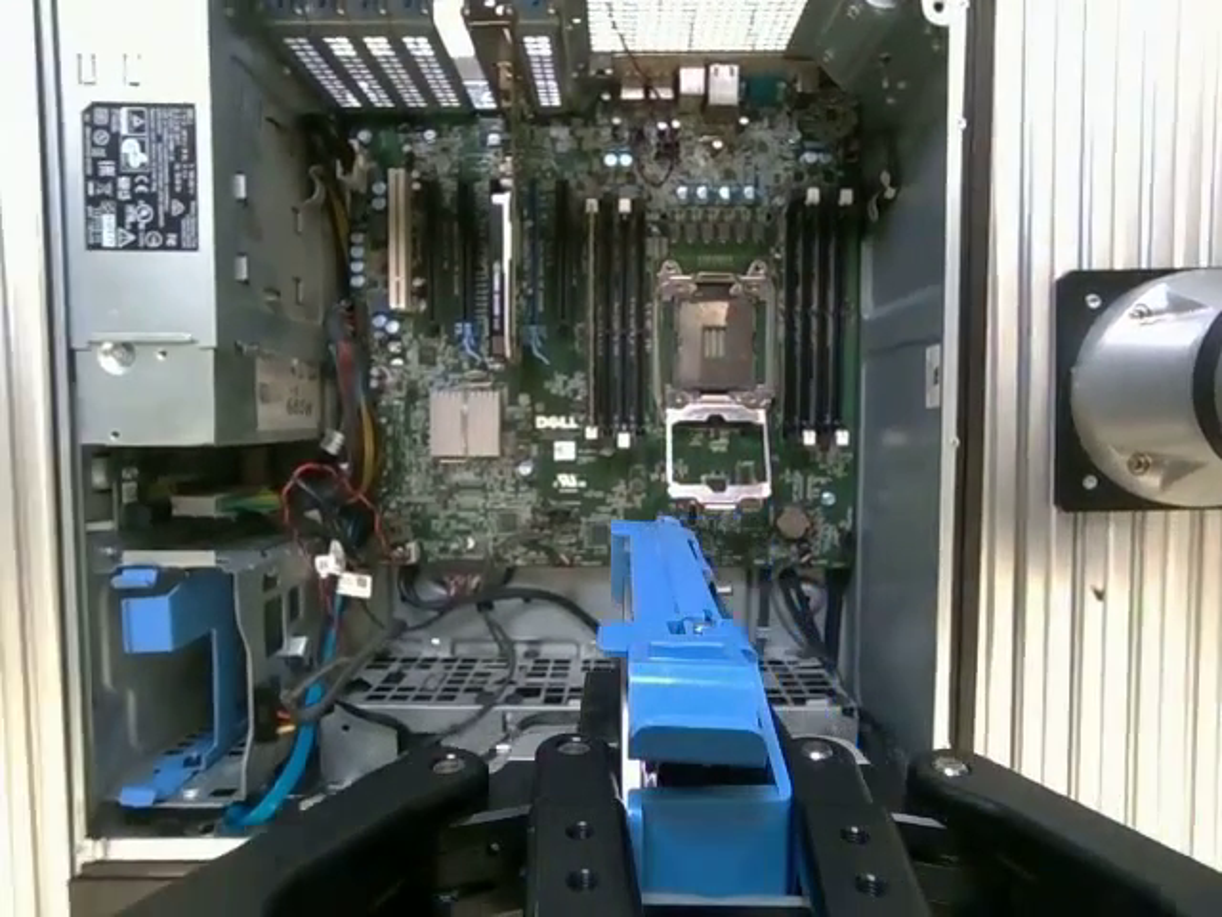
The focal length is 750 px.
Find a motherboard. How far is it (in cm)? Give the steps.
Location: (608, 297)
Endpoints: (371, 327), (856, 327)
Size in pixels = 856 - 371 = 485 px
Real size ≈ 30.7 cm
Depth = focal length × real size / size in pixels = 750 × 30.7 / 485 = 47.5 cm
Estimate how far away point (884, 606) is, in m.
0.426
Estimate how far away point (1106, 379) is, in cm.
46.7
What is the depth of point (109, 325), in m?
0.331
